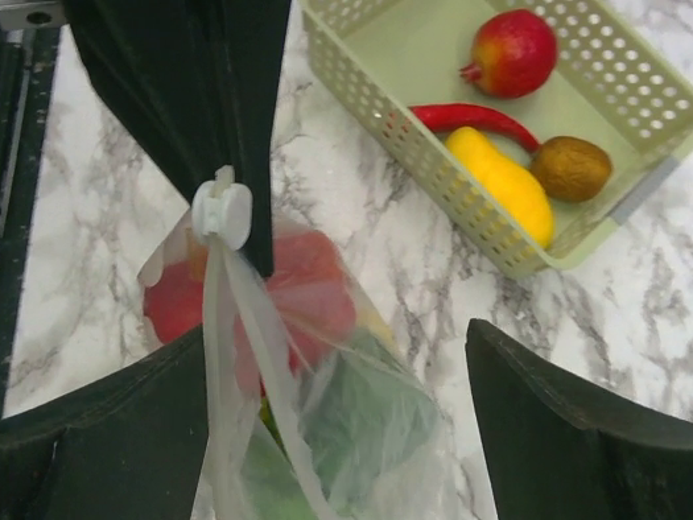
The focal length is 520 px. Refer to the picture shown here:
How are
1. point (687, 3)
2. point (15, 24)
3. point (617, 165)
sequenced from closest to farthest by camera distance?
1. point (15, 24)
2. point (617, 165)
3. point (687, 3)

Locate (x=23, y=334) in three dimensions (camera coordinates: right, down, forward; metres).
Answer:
(-0.243, 0.056, 0.393)

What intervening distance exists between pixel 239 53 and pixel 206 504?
0.341 m

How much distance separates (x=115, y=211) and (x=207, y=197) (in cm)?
34.0

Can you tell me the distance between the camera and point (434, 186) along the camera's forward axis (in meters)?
0.434

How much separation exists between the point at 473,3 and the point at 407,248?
10.41 inches

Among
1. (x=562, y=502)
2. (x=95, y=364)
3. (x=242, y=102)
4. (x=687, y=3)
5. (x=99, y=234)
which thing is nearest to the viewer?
(x=562, y=502)

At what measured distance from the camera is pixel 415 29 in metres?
0.493

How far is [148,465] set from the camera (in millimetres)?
100

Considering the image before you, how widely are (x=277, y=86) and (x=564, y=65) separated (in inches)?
17.62

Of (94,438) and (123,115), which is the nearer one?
(94,438)

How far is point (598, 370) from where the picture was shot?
0.426m

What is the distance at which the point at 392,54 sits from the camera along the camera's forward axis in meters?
0.483

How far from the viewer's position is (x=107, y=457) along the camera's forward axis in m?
0.085

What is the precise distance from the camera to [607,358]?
1.408 feet

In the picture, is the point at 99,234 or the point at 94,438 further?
the point at 99,234

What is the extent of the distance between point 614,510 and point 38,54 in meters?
0.545

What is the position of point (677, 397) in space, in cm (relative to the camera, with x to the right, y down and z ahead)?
(28.1, 11.7, 42.5)

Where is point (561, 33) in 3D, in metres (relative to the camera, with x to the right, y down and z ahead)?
(0.198, -0.209, 0.469)

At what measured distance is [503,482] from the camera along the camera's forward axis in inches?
4.42

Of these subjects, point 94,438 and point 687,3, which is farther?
point 687,3

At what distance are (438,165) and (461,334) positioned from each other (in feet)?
0.454

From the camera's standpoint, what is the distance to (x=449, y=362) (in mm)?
417
